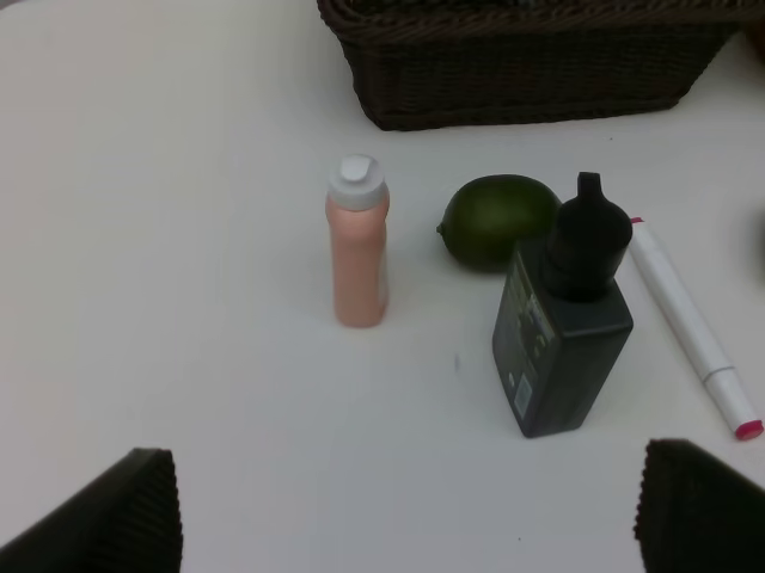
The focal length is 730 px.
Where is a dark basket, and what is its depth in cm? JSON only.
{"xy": [526, 85], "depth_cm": 51.0}
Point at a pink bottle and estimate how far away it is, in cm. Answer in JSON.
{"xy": [359, 246], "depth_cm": 37.4}
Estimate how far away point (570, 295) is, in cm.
31.2
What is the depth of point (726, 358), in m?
0.411
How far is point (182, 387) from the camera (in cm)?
41.1
